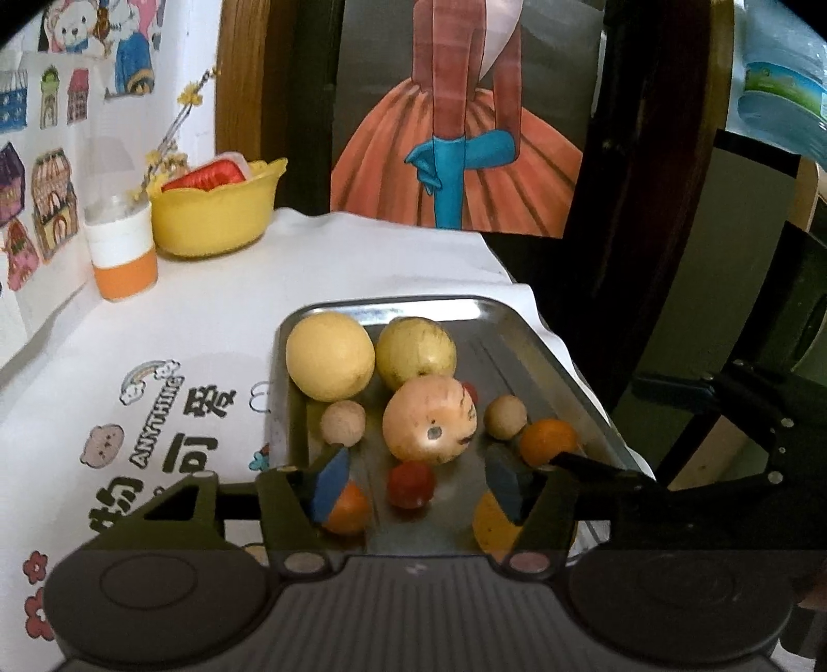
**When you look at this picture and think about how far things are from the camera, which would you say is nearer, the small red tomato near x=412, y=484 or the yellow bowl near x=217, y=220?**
It's the small red tomato.

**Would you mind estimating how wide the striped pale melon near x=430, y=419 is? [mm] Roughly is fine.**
That'd be about 49 millimeters.

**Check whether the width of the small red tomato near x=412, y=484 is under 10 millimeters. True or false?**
false

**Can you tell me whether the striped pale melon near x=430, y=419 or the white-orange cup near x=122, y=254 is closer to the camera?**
The striped pale melon is closer to the camera.

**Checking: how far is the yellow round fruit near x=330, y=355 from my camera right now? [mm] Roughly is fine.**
219 millimeters or so.

